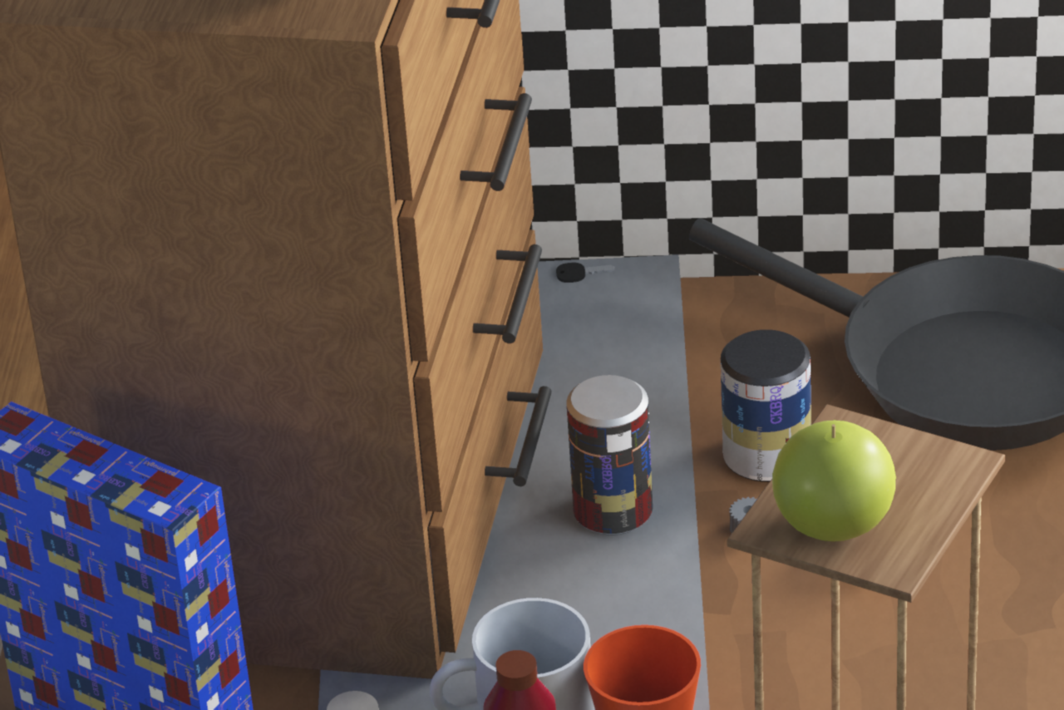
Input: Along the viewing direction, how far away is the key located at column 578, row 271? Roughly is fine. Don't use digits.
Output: three hundred seventeen centimetres
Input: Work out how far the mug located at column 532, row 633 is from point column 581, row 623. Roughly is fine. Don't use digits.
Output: six centimetres
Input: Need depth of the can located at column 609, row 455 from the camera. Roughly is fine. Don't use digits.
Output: two hundred eighty-three centimetres
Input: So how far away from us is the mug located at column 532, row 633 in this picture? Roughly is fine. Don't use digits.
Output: two hundred seventy-two centimetres
